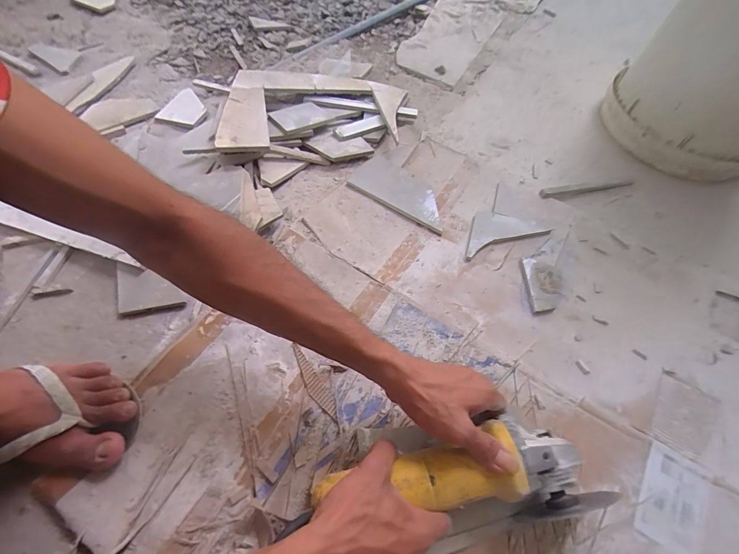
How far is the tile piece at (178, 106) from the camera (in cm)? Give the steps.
Endpoints: (156, 119), (189, 88)
Physical size ≈ 9.3 cm
Size in the image = √((189 - 156)² + (119 - 88)²) = 45 px
Focal length ≈ 360 px
Distance from the camera = focal length × physical size / size in the image = 360 × 9.3 / 45 = 74.4 cm
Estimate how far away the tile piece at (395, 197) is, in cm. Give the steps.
Endpoints: (347, 179), (441, 230)
Physical size ≈ 18.9 cm
Size in the image = √((441 - 347)² + (230 - 179)²) = 107 px
Distance from the camera = focal length × physical size / size in the image = 360 × 18.9 / 107 = 63.6 cm
